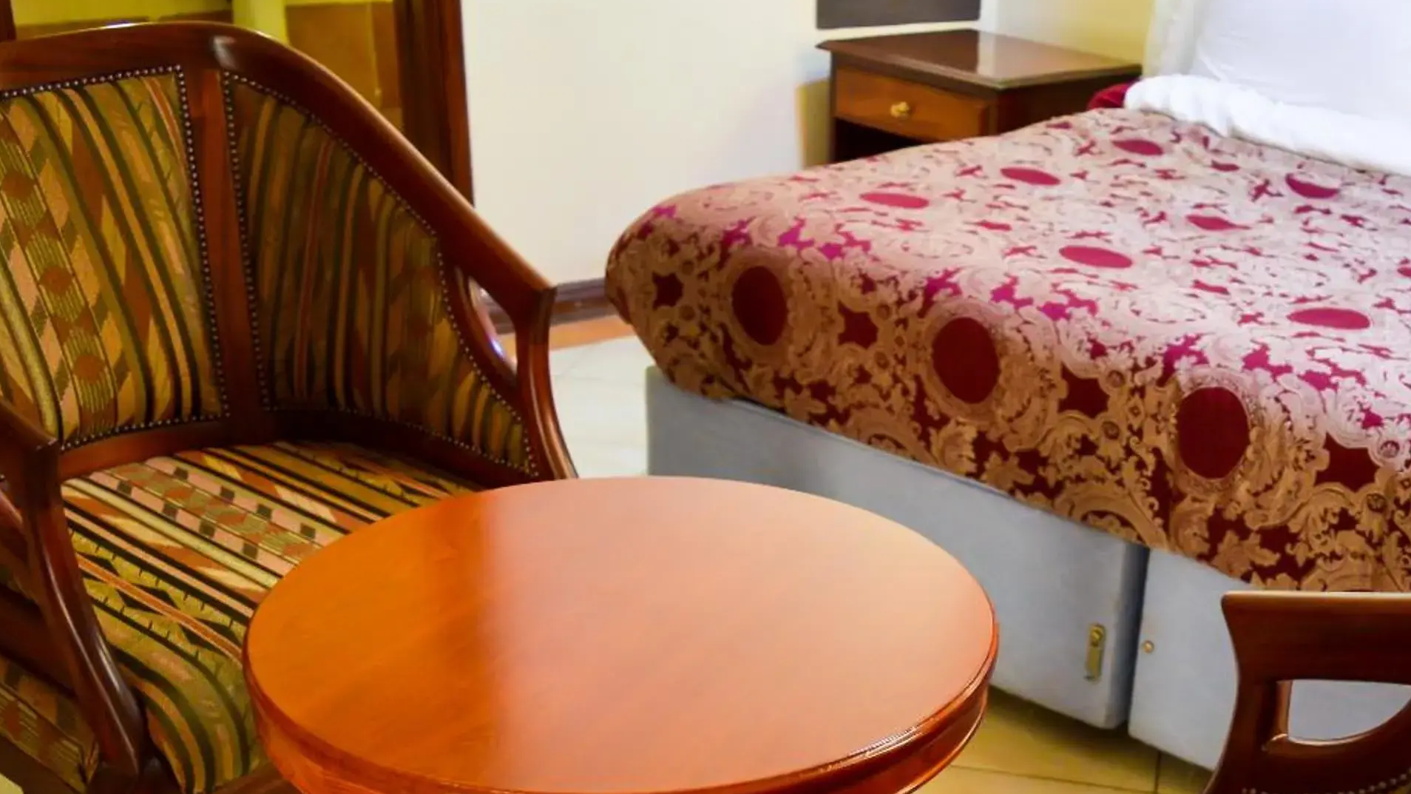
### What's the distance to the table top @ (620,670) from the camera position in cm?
175 cm.

